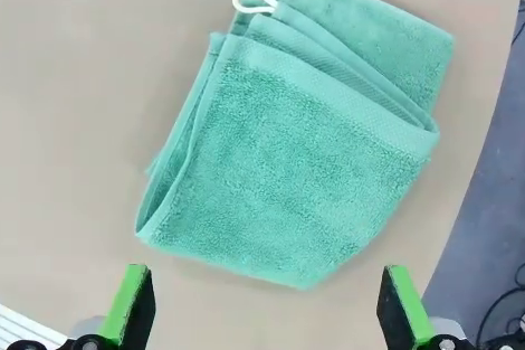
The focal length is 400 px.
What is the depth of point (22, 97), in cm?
34.3
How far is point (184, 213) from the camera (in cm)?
29.9
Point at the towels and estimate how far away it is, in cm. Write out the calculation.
Location: (296, 161)
Opposite edges: (192, 85), (410, 186)
Size in the image = sqrt((410 - 192)**2 + (186 - 85)**2) = 240 px
Real size ~ 18.8 cm
Distance from the camera = focal length * real size / size in the image = 400 * 18.8 / 240 = 31.3 cm
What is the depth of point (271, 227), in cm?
31.8
